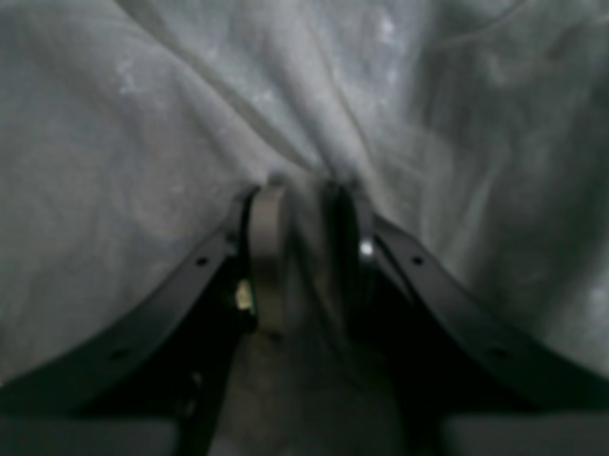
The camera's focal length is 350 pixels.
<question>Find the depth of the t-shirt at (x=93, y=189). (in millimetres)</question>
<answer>That's 113 millimetres.</answer>
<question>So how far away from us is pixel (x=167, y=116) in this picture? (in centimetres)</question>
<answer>Around 11.2 centimetres.</answer>
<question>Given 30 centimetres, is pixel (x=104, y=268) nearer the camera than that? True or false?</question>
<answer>true</answer>
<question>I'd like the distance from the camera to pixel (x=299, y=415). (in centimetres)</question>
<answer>Roughly 10.7 centimetres from the viewpoint.</answer>
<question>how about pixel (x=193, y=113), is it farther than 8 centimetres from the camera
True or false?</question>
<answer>true</answer>
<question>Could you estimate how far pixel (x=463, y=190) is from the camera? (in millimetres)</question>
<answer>Around 106 millimetres.</answer>
